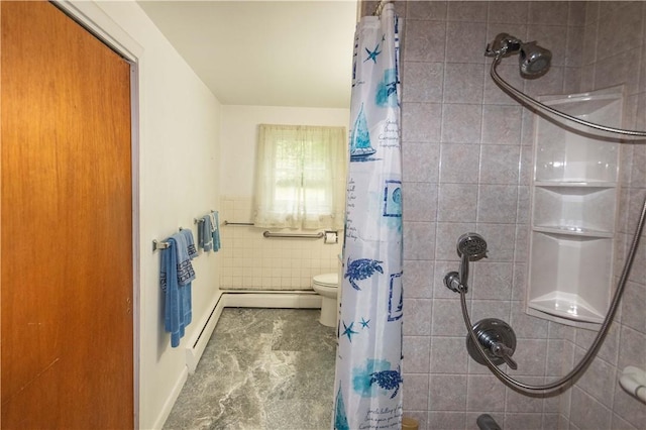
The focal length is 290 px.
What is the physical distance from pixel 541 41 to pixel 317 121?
2.31 m

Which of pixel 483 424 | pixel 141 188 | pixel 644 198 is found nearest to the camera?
pixel 644 198

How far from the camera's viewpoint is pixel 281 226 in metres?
3.18

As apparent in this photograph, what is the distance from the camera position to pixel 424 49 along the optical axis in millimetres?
1061

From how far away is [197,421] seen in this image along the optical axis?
1.71 meters

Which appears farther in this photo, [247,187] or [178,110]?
[247,187]

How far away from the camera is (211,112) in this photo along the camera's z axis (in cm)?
275

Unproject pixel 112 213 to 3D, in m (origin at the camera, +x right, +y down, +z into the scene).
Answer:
(-0.86, -0.01, 1.21)

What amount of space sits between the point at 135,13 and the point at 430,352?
75.6 inches

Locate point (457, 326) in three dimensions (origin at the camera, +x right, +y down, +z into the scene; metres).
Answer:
(0.51, 0.42, 1.11)

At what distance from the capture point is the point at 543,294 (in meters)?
1.10

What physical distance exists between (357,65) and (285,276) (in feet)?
8.67

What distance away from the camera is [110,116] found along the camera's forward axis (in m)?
1.18

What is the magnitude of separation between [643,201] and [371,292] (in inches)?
34.6

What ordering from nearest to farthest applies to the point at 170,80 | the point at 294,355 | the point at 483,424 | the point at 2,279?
the point at 2,279 → the point at 483,424 → the point at 170,80 → the point at 294,355

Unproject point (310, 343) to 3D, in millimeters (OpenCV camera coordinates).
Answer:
(-109, 1113, 2549)

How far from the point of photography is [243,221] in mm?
3248

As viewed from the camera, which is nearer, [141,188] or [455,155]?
[455,155]

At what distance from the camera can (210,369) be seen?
215 centimetres

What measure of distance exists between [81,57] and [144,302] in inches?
41.7

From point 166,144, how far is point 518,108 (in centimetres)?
171

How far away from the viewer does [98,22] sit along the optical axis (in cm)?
105

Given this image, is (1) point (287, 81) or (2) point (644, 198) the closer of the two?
(2) point (644, 198)
